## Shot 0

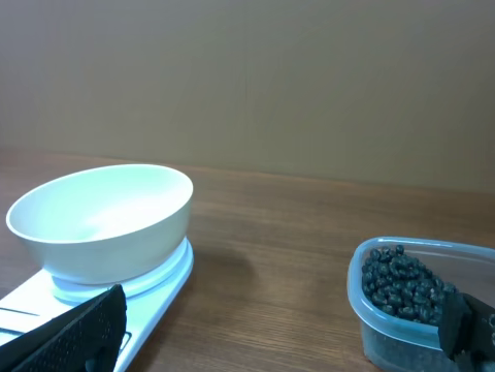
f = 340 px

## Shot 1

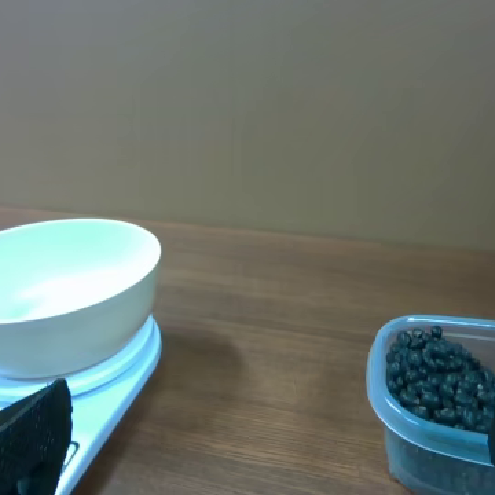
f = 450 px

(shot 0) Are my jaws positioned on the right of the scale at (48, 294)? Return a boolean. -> True
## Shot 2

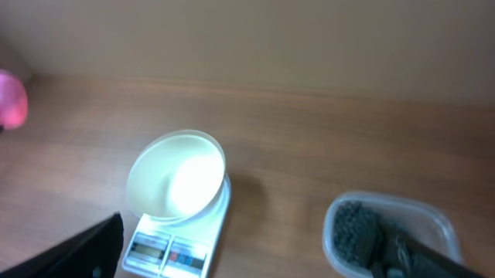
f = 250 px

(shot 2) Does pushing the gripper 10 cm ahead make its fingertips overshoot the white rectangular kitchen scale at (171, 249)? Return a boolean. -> False
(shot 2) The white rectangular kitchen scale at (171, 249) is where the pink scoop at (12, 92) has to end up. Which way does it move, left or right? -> right
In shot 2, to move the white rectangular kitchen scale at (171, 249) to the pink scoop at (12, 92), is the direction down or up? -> up
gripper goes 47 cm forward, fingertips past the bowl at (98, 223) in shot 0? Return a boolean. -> True
